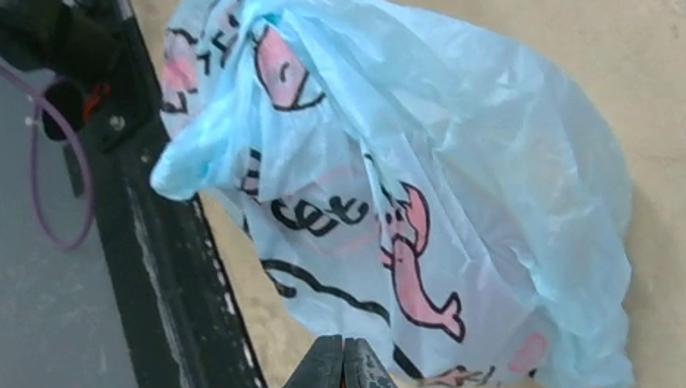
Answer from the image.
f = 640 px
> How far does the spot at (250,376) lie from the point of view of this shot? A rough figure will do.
47 cm.
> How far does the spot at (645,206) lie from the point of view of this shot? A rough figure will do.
37 cm.
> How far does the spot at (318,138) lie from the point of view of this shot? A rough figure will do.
26 cm.
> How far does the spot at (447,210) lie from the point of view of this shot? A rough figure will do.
25 cm.
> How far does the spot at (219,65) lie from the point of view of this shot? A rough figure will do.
29 cm.
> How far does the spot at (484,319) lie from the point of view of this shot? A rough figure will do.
26 cm.
